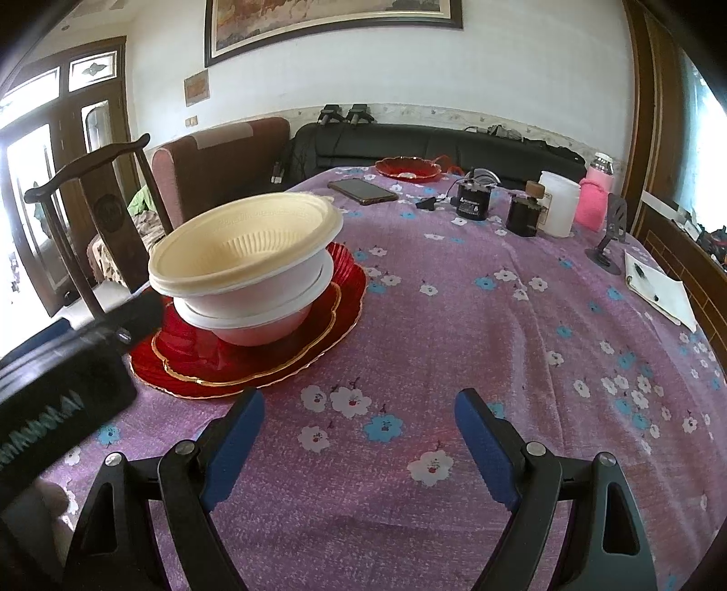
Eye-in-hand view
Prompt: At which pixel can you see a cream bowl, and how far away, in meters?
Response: (246, 246), 0.24 m

